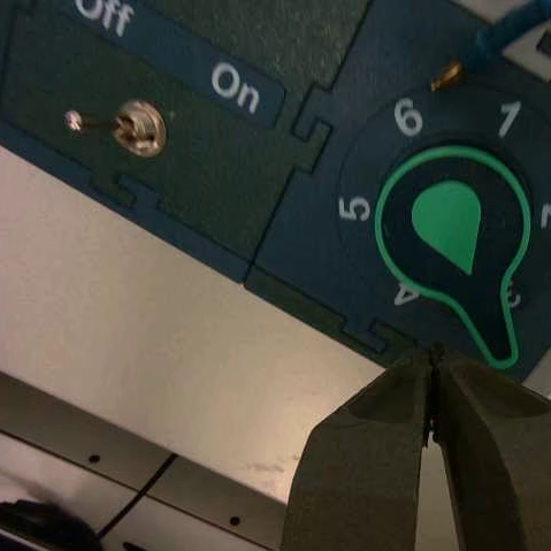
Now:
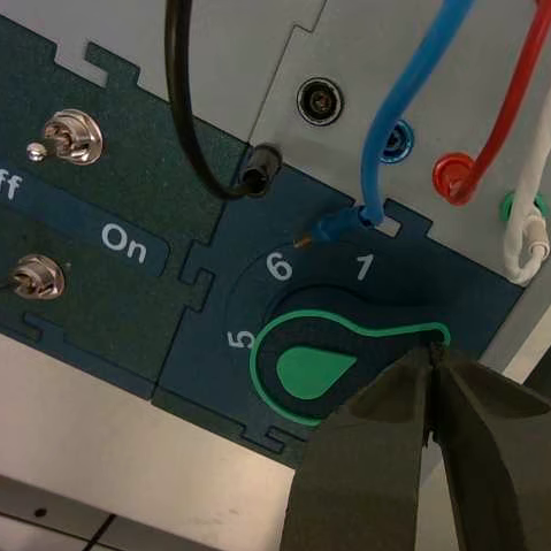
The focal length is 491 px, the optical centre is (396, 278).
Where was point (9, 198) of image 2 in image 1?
[118, 34]
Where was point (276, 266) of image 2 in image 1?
[405, 117]
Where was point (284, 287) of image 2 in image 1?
[411, 143]
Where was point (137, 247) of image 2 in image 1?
[249, 94]
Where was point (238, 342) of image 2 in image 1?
[351, 212]
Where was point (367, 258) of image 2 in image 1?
[513, 107]
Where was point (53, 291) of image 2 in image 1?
[153, 146]
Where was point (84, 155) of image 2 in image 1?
out of view
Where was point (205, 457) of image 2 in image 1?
[272, 394]
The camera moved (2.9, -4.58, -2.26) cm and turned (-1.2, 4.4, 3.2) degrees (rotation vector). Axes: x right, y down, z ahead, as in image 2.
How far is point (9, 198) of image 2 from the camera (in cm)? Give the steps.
In image 1: (118, 34)
Lens distortion: small
With the camera's turn undone = (118, 34) rotated by (1.2, -4.4, -3.2) degrees = (48, 26)
Shift in y = 26 - 198 = -172 px
Pixels from centre = 26 - 278 = -252 px
Depth = (focal length * move down - pixels from centre * move ahead) / shift = (491 * (-4.58) - (-252) * (-2.26)) / (-172) = (-2248.78 - 569.52) / (-172) = -2818.3 / (-172) = 16.4 cm
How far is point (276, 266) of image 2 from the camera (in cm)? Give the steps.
In image 1: (405, 117)
Lens distortion: small
With the camera's turn undone = (405, 117) rotated by (1.2, -4.4, -3.2) degrees = (358, 106)
Shift in y = 106 - 266 = -160 px
Pixels from centre = 106 - 278 = -172 px
Depth = (focal length * move down - pixels from centre * move ahead) / shift = (491 * (-4.58) - (-172) * (-2.26)) / (-160) = (-2248.78 - 388.72) / (-160) = -2637.5 / (-160) = 16.5 cm
